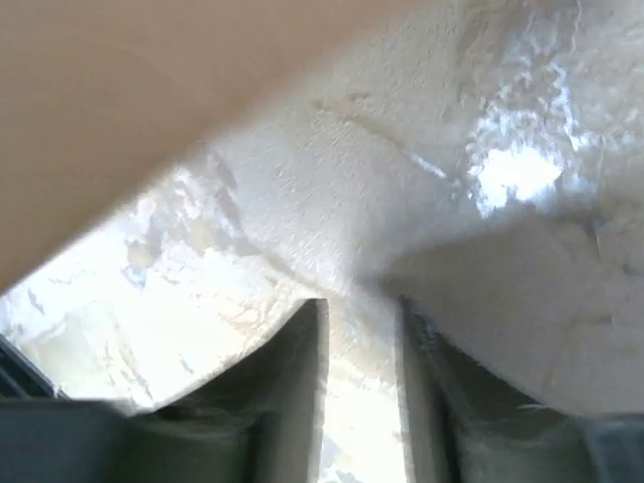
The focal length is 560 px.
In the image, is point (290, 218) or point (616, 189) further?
point (290, 218)

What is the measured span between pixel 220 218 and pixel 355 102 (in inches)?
3.15

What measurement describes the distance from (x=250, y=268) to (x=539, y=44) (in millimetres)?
125

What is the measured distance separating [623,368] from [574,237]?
0.101 feet

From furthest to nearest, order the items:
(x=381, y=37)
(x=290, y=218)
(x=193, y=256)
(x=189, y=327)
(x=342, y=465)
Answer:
(x=189, y=327) > (x=193, y=256) > (x=342, y=465) > (x=290, y=218) > (x=381, y=37)

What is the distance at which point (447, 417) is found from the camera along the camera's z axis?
0.070 meters

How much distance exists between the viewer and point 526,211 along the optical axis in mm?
120

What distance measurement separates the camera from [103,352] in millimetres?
328

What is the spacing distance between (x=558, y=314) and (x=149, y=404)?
0.806 ft

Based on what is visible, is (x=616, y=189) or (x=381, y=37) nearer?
(x=616, y=189)

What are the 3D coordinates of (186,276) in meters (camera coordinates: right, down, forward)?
(-0.056, 0.015, 0.234)

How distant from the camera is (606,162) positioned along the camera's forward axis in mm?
105

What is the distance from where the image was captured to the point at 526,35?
10.8 centimetres

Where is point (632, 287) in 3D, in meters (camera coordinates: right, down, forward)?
(0.064, 0.010, 0.109)

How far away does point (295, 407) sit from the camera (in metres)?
0.090

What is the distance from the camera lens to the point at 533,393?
133mm

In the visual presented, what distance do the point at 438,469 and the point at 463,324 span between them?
7.7 centimetres

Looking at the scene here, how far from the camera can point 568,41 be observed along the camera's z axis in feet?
0.339

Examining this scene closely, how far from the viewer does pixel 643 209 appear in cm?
10.3

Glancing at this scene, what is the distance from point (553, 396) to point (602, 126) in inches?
2.57

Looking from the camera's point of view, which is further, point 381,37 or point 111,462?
point 381,37

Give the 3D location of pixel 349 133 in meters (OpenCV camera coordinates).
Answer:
(0.008, -0.029, 0.149)

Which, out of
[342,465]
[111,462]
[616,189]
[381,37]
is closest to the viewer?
[111,462]
